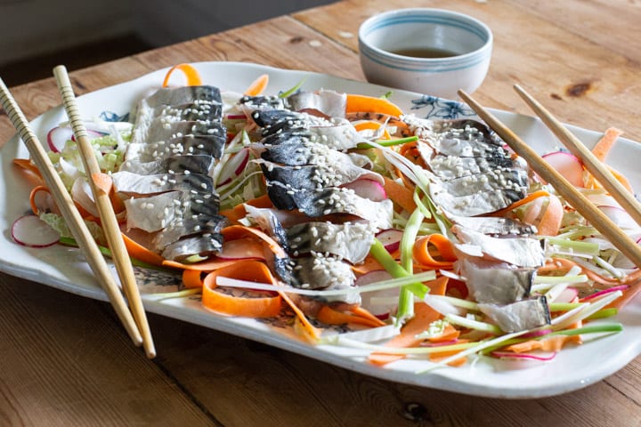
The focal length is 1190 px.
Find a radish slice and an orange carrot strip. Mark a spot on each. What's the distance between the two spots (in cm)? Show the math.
Radish slice: at (377, 297), depth ≈ 66.8 cm
Orange carrot strip: at (239, 301), depth ≈ 65.2 cm
Difference in the image plane ≈ 7.7 cm
Depth difference = 66.8 - 65.2 = 1.6 cm
Distance = √(difference in the image plane² + depth difference²) = √(7.7² + 1.6²) = 7.9 cm
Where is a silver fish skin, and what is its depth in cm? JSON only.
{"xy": [331, 203], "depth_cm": 70.3}
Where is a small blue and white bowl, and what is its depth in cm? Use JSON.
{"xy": [423, 38], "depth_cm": 95.2}
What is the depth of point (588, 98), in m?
0.949
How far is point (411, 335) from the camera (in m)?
0.644
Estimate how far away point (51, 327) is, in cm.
70.8
